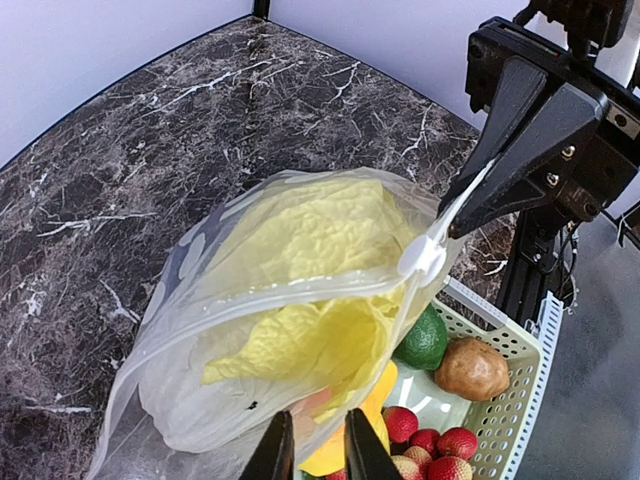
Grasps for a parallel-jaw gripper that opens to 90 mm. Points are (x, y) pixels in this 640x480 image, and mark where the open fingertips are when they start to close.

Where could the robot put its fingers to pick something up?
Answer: [[93, 424], [120, 435]]

